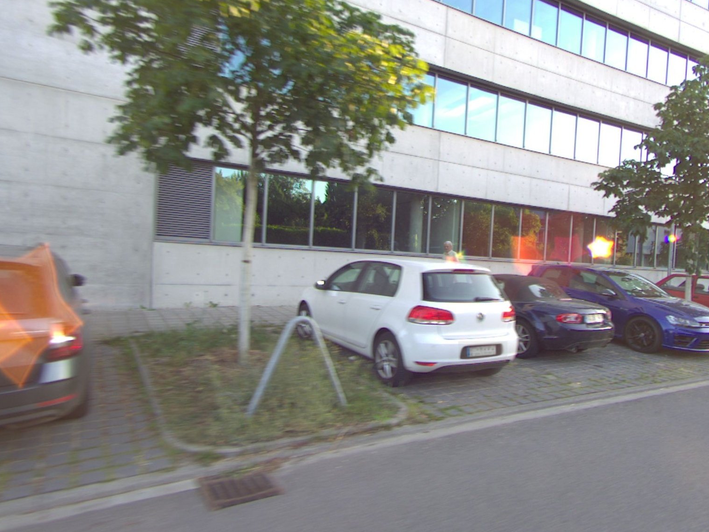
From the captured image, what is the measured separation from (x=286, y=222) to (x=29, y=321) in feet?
102

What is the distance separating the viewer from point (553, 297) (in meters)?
7.51

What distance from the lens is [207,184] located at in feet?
35.4

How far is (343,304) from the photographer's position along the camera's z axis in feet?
20.9

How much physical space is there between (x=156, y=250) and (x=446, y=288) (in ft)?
23.3

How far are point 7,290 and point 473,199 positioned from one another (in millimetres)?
13012

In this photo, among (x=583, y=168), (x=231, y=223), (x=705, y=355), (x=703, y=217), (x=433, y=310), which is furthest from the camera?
(x=231, y=223)

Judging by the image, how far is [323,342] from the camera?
7440 mm

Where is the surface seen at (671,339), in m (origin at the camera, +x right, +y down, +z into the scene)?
(5.60, 1.24, 7.96)

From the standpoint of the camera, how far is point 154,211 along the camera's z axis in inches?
406

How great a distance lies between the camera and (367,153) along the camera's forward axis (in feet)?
16.7

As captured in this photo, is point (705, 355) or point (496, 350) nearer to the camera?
point (496, 350)

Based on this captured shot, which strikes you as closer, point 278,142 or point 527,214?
point 278,142

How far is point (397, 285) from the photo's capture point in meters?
5.50

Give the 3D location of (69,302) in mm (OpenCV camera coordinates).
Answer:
(-2448, 299, 4049)

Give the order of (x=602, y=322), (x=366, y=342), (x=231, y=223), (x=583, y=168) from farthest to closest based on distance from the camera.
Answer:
(x=231, y=223)
(x=583, y=168)
(x=602, y=322)
(x=366, y=342)

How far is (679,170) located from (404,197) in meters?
9.80

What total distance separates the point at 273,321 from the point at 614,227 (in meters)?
8.29

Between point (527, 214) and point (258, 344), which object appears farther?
point (527, 214)

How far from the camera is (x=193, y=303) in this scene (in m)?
10.4

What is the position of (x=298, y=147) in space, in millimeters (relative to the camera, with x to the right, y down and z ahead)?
(-680, -1387, 5660)

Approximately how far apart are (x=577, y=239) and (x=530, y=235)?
22.2 metres

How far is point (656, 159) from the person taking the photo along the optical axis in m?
9.42
